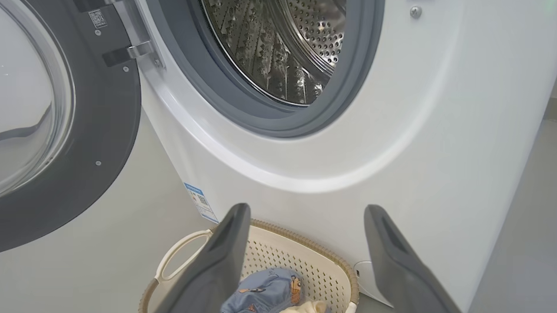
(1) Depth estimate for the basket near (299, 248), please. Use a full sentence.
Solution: Looking through the camera, the basket near (299, 248) is about 46.7 centimeters away.
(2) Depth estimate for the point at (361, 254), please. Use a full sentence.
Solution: Looking through the camera, the point at (361, 254) is about 41.2 centimeters away.
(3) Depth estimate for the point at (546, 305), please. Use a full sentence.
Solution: Looking through the camera, the point at (546, 305) is about 40.5 centimeters away.
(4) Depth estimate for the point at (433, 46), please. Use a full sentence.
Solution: Looking through the camera, the point at (433, 46) is about 23.6 centimeters away.
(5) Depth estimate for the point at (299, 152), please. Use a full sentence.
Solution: Looking through the camera, the point at (299, 152) is about 40.8 centimeters away.
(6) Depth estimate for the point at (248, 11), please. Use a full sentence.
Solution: Looking through the camera, the point at (248, 11) is about 68.8 centimeters away.
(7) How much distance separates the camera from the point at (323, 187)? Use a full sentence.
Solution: The point at (323, 187) appears at a camera distance of 38.9 centimeters.
